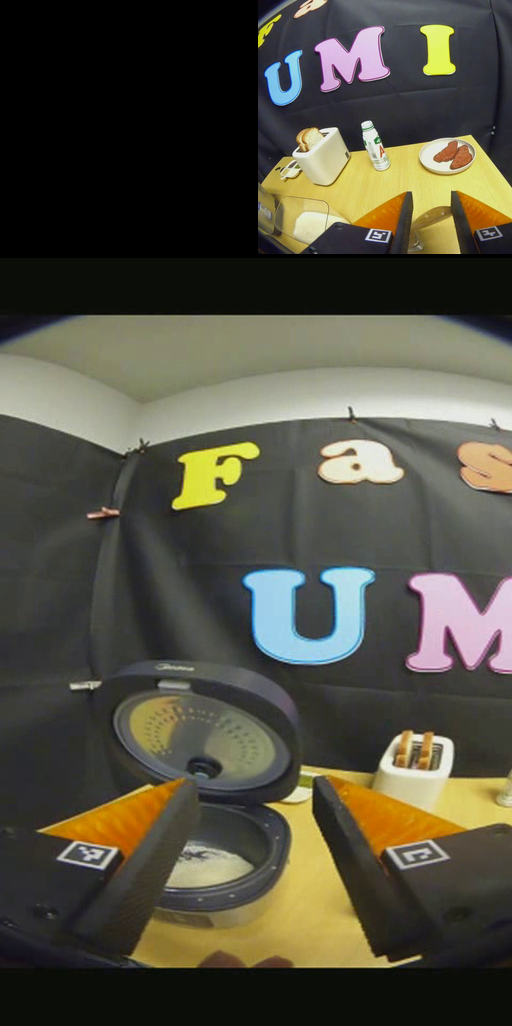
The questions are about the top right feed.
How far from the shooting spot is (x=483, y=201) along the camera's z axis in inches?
9.97

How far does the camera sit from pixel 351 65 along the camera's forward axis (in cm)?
63.6

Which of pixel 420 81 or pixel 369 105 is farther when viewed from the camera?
pixel 369 105

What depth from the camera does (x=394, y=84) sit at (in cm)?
65.3

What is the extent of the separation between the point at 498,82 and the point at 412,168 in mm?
692

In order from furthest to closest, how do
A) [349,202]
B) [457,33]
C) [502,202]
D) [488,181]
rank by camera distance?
[457,33] → [349,202] → [488,181] → [502,202]

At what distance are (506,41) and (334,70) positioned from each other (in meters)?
0.90

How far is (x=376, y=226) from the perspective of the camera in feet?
0.27

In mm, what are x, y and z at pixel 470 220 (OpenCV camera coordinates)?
(54, 77, 70)

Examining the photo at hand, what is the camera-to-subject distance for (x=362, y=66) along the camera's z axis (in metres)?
0.63

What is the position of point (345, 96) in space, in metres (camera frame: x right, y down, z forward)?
(-0.204, -0.169, 0.693)

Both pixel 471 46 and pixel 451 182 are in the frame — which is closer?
pixel 451 182

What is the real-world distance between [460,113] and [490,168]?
413 mm

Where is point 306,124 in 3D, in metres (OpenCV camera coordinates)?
(-0.466, -0.017, 0.762)

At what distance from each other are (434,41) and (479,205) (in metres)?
0.72

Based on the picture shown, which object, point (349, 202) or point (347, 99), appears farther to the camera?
point (347, 99)

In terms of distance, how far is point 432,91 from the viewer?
2.129 ft

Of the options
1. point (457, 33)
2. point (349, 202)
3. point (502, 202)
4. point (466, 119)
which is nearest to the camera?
point (502, 202)

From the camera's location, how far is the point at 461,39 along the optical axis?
0.53m

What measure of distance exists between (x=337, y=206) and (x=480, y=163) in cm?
49.3

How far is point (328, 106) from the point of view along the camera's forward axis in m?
0.72

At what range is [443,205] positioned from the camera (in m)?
0.29

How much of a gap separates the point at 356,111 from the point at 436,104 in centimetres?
40.2
